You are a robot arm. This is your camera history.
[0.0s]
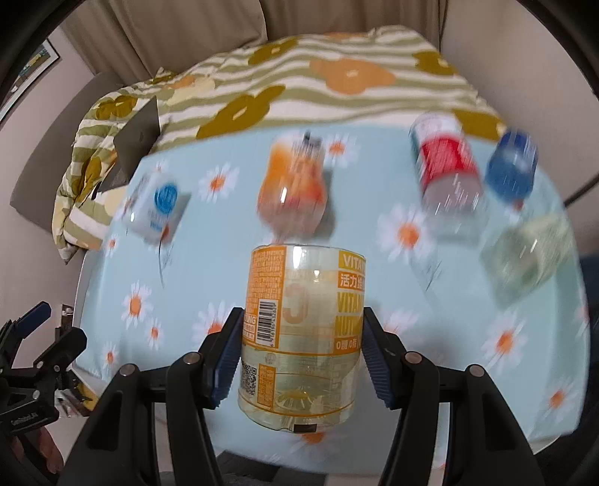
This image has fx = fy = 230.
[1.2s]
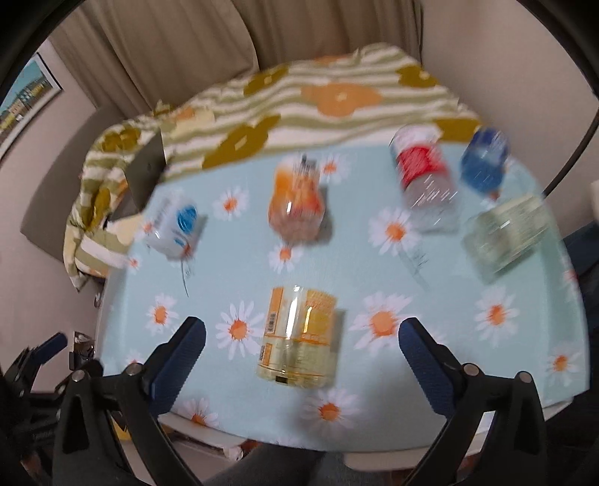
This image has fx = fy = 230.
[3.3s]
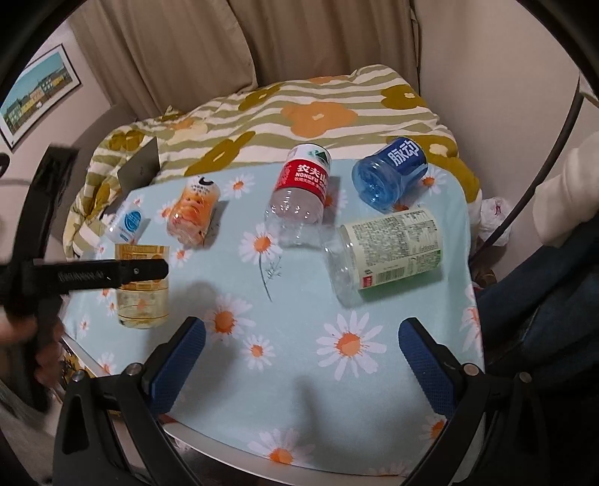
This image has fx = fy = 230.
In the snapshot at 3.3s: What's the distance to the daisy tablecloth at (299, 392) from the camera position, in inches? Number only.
7.3

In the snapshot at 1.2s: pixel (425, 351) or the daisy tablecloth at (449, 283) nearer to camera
pixel (425, 351)

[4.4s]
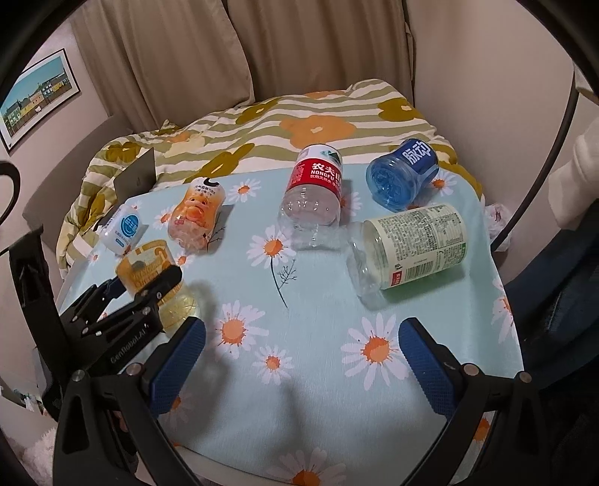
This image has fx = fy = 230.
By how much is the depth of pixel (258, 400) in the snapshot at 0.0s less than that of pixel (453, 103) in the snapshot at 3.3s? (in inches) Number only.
23.3

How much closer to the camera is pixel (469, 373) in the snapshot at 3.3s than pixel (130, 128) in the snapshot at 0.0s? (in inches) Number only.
17.9

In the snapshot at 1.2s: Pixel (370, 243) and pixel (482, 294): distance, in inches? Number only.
5.7

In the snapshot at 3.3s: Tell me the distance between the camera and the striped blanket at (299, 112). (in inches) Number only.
31.0

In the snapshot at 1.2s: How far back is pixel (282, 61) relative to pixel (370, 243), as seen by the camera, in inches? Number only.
30.6

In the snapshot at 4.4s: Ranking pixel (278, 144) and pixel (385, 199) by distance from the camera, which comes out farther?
pixel (278, 144)

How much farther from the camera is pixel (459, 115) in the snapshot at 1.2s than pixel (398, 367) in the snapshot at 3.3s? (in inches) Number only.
11.0

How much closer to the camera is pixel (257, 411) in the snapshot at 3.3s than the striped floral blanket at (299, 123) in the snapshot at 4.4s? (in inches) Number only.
25.2

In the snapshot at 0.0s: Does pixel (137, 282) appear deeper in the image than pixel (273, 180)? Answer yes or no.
yes

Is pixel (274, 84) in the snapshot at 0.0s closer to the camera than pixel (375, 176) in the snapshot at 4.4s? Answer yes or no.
no

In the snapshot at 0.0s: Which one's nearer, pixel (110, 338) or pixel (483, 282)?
pixel (483, 282)

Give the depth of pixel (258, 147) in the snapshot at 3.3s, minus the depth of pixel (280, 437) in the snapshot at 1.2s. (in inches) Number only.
19.9

